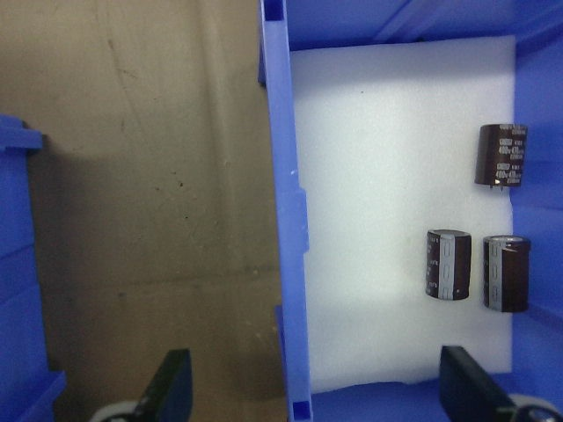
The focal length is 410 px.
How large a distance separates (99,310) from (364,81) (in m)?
0.261

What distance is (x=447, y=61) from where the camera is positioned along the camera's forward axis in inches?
11.43

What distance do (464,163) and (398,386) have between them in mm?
177

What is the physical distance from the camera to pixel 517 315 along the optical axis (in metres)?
0.302

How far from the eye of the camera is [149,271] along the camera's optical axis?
0.309 m

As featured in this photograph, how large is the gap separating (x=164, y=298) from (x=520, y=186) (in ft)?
0.899

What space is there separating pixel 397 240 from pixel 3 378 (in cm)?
27.7

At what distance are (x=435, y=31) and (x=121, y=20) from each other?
0.211 m

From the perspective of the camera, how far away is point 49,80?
0.281m

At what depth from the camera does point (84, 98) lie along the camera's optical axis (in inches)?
11.18

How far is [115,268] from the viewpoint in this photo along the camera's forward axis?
30.8 centimetres

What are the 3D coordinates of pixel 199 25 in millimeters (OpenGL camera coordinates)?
(-60, 129, -282)

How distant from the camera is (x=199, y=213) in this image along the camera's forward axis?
0.302m

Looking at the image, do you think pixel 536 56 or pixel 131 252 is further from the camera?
pixel 131 252

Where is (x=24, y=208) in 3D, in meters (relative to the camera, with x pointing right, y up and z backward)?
(-0.181, 0.001, -0.281)

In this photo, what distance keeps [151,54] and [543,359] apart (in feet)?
1.122

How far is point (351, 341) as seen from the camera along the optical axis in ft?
1.040

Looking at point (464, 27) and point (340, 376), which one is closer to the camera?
point (464, 27)

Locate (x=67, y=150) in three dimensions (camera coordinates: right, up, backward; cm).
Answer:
(-15.5, 4.2, -28.8)

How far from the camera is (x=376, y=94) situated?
0.290 m
